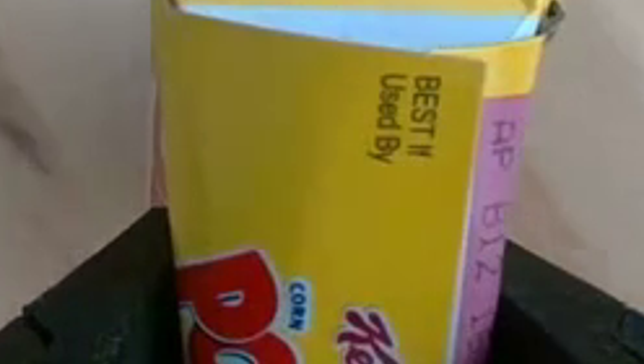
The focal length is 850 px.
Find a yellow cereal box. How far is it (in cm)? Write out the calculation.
Pixel: (349, 58)
Opposite edges: (175, 249), (499, 249)
Size in pixels = 499 - 175 = 324 px
Real size ≈ 2.9 cm
Depth = focal length · real size / size in pixels = 850 · 2.9 / 324 = 7.6 cm
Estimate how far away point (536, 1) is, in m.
0.07
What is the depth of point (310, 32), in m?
0.07
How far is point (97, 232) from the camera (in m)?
0.22
